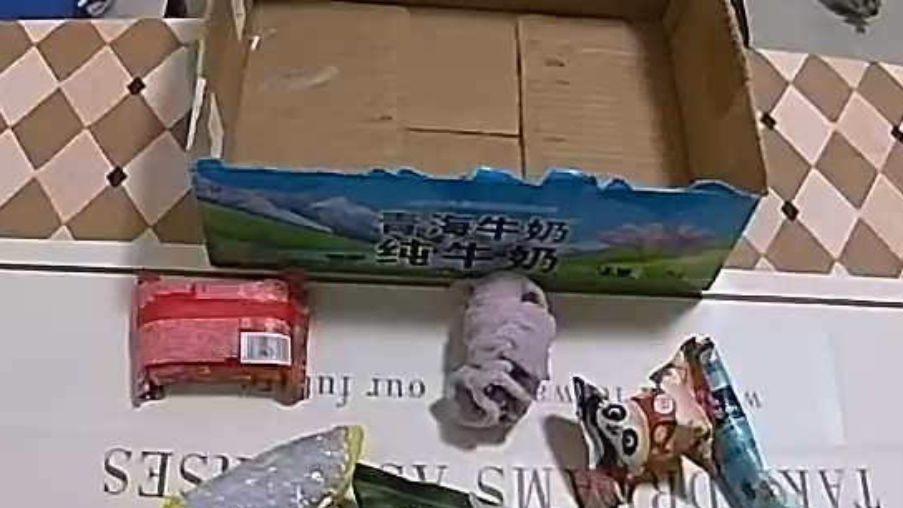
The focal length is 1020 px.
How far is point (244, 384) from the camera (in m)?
0.589
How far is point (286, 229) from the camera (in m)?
0.578
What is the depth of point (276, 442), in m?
0.575
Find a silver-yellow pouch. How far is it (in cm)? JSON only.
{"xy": [253, 500], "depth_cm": 54.7}
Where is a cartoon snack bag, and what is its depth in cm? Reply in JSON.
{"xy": [659, 429], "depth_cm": 57.5}
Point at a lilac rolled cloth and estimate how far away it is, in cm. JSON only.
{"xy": [500, 356], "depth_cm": 56.2}
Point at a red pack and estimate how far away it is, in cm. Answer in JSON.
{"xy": [219, 334], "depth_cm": 58.4}
